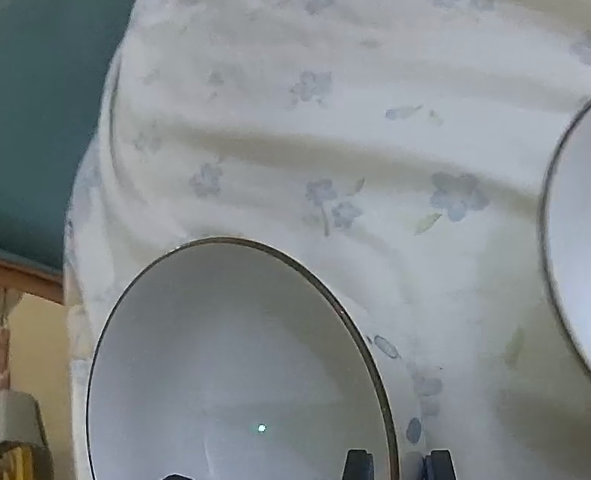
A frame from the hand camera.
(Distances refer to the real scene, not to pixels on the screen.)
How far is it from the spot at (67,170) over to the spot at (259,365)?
~30.5 centimetres

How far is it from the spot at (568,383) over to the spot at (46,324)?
~176.3 centimetres

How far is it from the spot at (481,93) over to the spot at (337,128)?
~6.7 centimetres

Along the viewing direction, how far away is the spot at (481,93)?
About 17.7 centimetres.

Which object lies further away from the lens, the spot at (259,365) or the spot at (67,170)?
It would be the spot at (67,170).

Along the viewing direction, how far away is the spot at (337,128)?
Maybe 21.2 centimetres.

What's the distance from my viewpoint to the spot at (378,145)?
Maybe 19.5 centimetres.

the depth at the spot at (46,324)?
Roughly 153.3 centimetres from the viewpoint.

